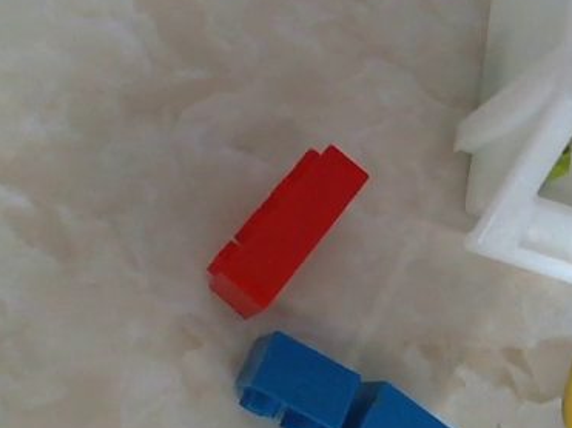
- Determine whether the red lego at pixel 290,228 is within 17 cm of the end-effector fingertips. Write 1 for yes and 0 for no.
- 1
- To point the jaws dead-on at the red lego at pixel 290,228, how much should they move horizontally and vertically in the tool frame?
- right: 1.0 cm, down: 4.2 cm
